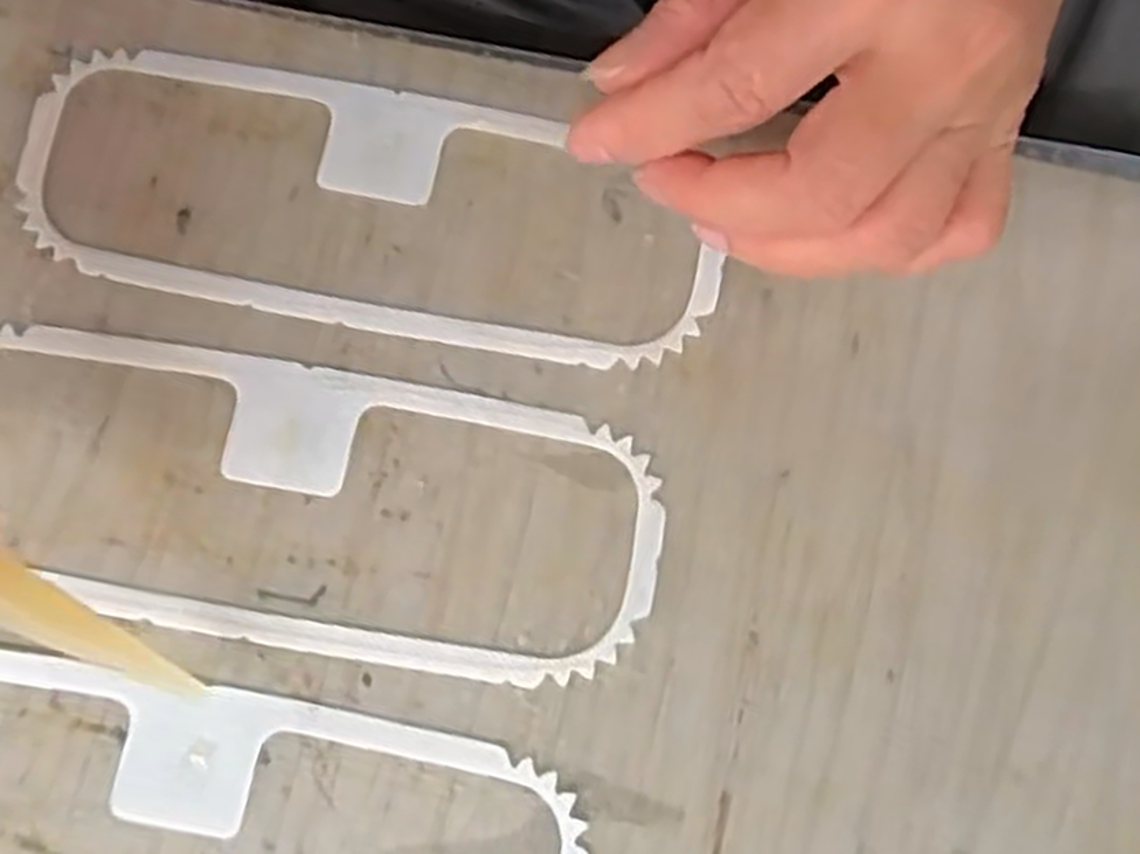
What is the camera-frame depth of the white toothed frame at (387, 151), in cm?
28.6
